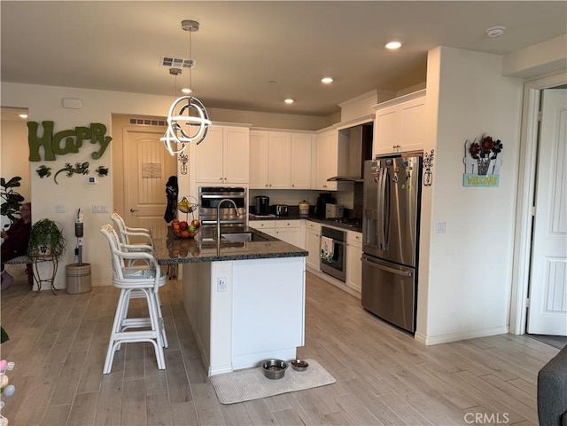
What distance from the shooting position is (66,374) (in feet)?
9.25

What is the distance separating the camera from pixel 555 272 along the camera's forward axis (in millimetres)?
3639

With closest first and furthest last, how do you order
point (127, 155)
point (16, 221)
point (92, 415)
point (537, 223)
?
point (92, 415) → point (537, 223) → point (16, 221) → point (127, 155)

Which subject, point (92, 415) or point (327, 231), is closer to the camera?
point (92, 415)

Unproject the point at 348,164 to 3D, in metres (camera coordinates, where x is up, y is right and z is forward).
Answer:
(0.73, 0.98, 5.68)

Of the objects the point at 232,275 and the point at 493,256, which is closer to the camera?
the point at 232,275

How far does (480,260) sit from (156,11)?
353cm

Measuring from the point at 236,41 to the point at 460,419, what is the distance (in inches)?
129

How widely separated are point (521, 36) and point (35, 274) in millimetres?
5978

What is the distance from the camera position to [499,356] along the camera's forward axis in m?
3.25

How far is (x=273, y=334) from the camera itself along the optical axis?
9.82 ft

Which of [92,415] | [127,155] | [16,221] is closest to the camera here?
[92,415]

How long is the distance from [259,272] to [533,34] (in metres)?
2.86

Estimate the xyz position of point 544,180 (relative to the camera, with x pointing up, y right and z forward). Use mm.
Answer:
(310, 2497, 3605)

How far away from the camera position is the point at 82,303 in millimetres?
4480

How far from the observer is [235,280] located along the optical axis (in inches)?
112

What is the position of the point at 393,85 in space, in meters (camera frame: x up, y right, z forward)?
(1.59, 1.38, 4.70)

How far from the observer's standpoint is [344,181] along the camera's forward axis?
229 inches

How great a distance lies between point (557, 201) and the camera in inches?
141

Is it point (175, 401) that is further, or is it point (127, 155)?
point (127, 155)

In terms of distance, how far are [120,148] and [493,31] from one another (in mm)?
5464

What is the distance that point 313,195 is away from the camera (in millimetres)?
6961

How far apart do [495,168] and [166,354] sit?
3.44 metres
